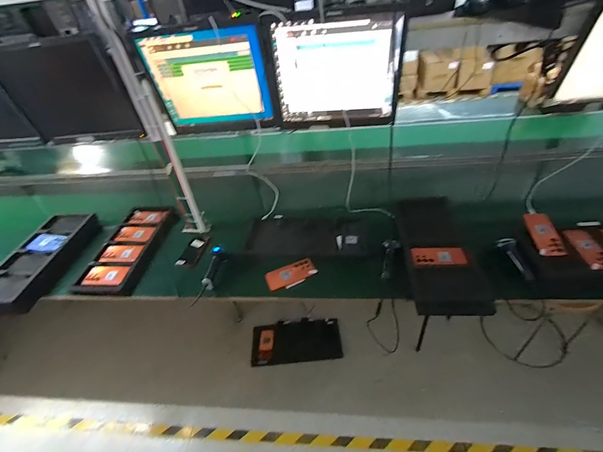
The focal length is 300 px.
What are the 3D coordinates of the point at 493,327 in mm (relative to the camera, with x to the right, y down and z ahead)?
(878, 464, 1367)

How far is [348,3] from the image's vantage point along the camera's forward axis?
0.831 m

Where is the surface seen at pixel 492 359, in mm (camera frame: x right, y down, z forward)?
(865, 606, 1354)

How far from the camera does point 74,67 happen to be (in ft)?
3.663

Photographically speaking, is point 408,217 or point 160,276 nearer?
point 160,276

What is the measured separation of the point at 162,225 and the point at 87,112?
533 millimetres

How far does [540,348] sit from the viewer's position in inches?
50.69

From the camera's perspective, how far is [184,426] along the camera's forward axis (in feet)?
4.512

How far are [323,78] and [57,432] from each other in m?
1.909

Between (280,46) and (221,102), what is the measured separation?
25.0 centimetres

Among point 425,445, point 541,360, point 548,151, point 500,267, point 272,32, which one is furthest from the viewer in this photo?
point 548,151

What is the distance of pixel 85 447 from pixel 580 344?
215.4 cm

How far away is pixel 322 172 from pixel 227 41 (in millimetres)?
832

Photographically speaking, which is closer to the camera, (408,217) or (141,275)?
(141,275)

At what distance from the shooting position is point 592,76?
84.8 cm

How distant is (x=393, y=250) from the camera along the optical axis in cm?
98.1

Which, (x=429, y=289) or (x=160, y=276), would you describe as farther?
(x=160, y=276)

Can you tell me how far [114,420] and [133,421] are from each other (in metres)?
0.090

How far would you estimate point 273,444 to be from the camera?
1.299 metres

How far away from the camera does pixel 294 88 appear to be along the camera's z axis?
87.7cm

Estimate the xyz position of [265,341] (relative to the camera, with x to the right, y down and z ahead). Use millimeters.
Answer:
(-191, 613, 1583)

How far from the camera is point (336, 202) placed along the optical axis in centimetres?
157.0

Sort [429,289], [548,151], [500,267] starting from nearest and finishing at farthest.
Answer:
[429,289] → [500,267] → [548,151]
